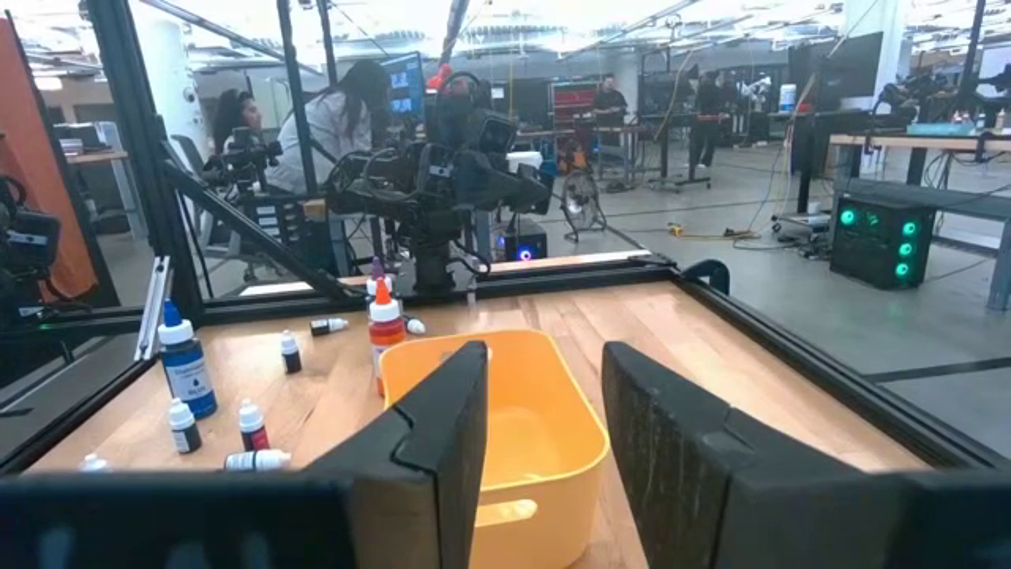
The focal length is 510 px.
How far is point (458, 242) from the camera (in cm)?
75.9
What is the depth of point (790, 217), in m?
3.84
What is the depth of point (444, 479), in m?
0.06
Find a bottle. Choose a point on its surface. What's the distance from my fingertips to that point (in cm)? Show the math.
Where the fingertips would meet: at (553, 372), depth ≈ 10.9 cm
Bottle: at (184, 364), depth ≈ 46.9 cm
Forward = object depth − fingertip depth = 46.9 − 10.9 = 36.0 cm
Right of the fingertips ≈ -30.7 cm
Down from the fingertips ≈ 5.5 cm
Distance = √(forward² + right² + down²) = √(36.0² + (-30.7)² + 5.5²) = 47.6 cm
